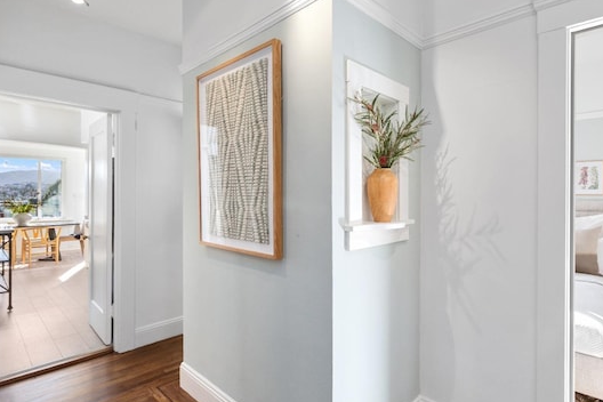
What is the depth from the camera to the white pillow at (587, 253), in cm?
181.9
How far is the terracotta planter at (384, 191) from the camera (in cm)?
158.6
